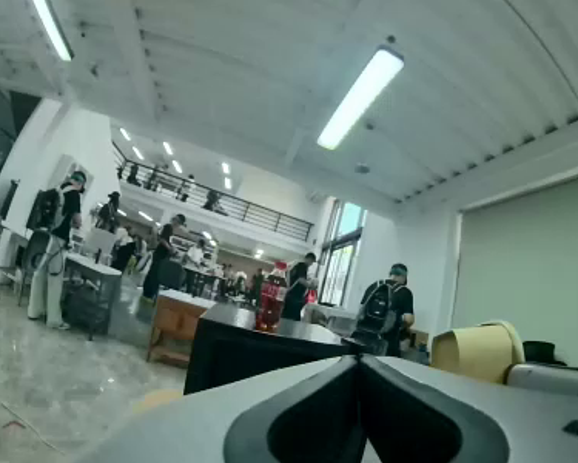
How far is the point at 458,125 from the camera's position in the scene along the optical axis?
1597mm

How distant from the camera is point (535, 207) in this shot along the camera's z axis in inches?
54.78

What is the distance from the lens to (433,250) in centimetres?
231.7

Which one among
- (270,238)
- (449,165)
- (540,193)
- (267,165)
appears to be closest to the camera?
(540,193)

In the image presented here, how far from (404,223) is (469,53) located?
2264 millimetres

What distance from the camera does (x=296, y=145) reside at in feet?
8.258

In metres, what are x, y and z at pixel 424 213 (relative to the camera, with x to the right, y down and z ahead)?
(1.705, -0.242, 2.620)

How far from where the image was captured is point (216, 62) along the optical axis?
1.899 metres

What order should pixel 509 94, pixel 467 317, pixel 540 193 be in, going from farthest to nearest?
1. pixel 467 317
2. pixel 540 193
3. pixel 509 94

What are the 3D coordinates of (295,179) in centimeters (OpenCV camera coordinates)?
(6.9, -67.6, 304.8)

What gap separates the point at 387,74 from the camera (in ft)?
3.957

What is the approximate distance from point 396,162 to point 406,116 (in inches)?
28.44

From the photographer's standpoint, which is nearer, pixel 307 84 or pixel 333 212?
pixel 307 84

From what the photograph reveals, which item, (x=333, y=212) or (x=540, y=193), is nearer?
(x=540, y=193)

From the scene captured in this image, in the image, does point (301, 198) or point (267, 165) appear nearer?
point (267, 165)

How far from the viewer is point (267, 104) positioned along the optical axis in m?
2.258

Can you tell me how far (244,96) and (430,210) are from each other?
2497 millimetres

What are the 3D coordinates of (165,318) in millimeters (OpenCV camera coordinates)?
(-1296, 868, 2290)

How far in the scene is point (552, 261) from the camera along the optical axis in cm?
115.0

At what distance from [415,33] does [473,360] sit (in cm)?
180.7

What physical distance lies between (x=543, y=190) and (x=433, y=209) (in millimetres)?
1268

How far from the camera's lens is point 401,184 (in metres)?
2.777

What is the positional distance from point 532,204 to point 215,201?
4.817 metres
